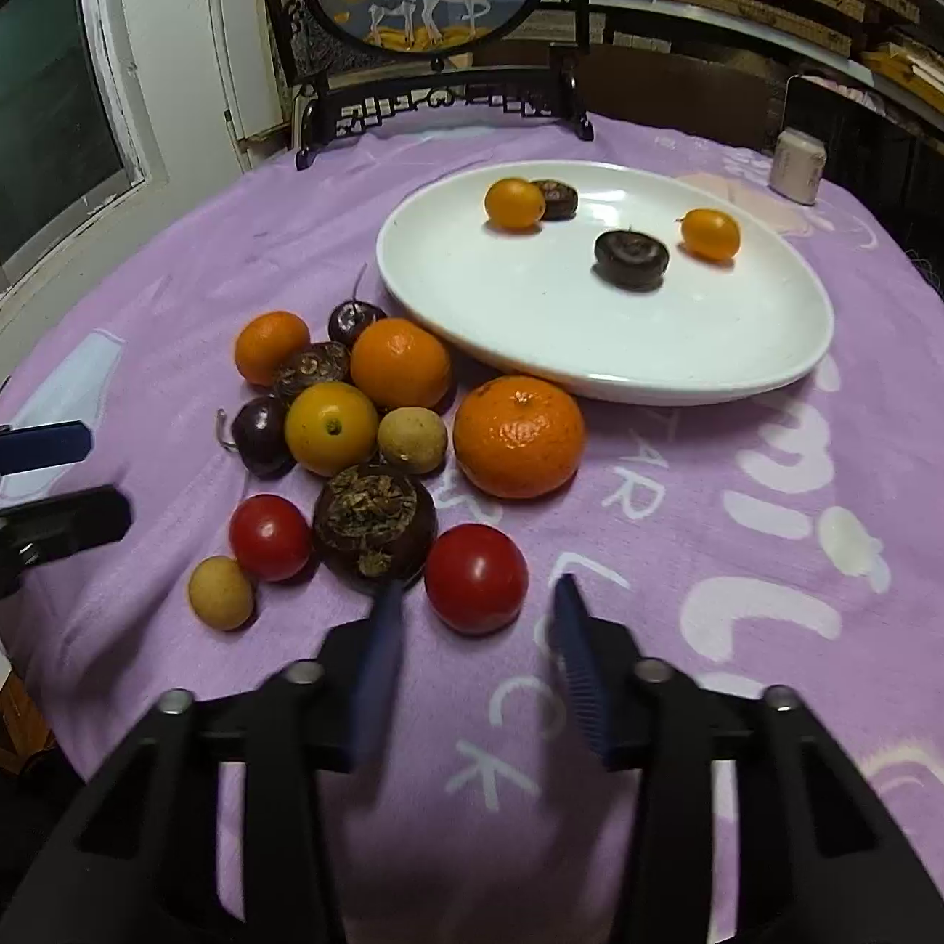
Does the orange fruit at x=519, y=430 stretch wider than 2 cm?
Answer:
Yes.
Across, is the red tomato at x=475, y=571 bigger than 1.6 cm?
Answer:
Yes.
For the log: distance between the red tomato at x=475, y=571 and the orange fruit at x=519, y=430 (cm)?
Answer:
4.7
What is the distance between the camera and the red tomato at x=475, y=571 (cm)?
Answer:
11.8
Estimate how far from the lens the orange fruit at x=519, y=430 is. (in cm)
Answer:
13.9
